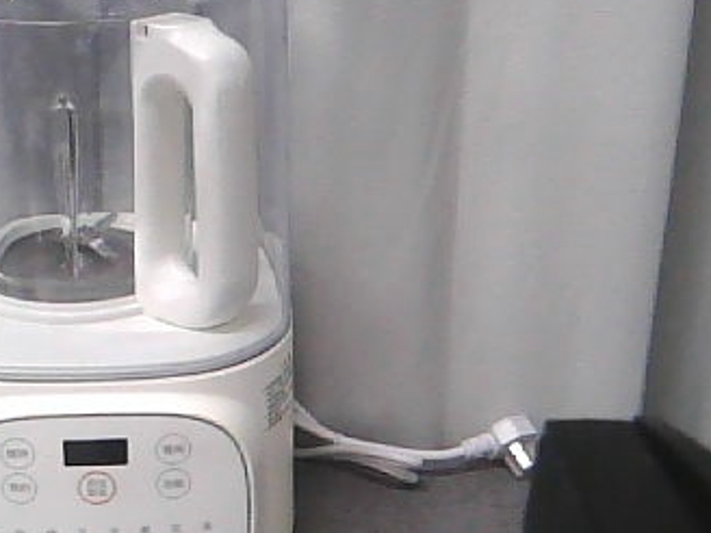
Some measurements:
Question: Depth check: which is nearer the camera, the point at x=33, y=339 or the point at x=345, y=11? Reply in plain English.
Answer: It's the point at x=33, y=339.

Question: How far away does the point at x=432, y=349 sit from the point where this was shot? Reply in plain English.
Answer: It's about 733 mm away.

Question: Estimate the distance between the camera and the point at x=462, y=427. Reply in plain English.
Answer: 750 mm from the camera.

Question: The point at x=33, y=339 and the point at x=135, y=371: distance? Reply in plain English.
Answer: About 54 mm.

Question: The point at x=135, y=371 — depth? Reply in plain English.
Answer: Its depth is about 500 mm.

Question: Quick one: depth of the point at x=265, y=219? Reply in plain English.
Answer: Somewhere near 537 mm.

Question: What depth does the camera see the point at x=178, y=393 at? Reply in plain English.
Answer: The depth is 503 mm.

